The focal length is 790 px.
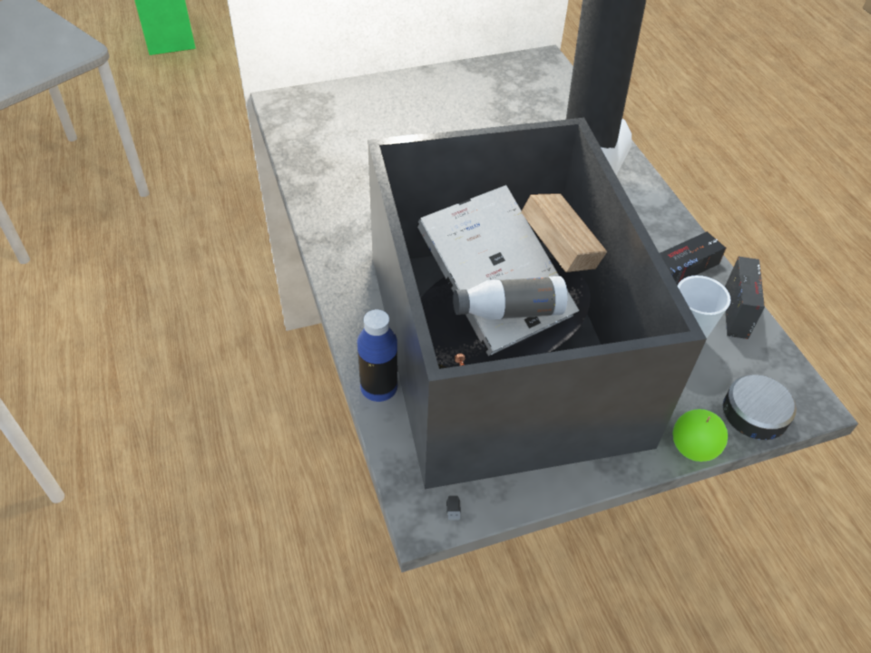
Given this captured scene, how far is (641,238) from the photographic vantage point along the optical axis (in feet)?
3.08

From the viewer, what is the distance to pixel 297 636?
4.988ft

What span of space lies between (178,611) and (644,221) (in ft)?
3.73

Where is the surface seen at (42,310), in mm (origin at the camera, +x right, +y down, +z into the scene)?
(-1004, -41, 2028)

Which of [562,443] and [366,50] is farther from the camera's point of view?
[366,50]

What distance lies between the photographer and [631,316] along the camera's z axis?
3.265ft

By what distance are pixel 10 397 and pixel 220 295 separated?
0.55m

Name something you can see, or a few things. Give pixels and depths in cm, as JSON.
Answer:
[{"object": "block", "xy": [563, 232], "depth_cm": 99.1}]

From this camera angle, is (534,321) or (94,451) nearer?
(534,321)

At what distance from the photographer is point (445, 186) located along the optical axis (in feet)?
3.66

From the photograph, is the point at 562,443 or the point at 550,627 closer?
the point at 562,443

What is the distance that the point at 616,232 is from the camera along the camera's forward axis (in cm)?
100.4

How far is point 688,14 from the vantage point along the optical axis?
122.52 inches

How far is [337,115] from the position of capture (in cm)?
144.6

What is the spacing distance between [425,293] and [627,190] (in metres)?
0.42

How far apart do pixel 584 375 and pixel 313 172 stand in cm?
68.9

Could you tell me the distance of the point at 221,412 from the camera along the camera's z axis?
1.84 meters

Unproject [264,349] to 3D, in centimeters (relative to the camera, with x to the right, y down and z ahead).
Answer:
(-42.4, 5.7, 196.8)
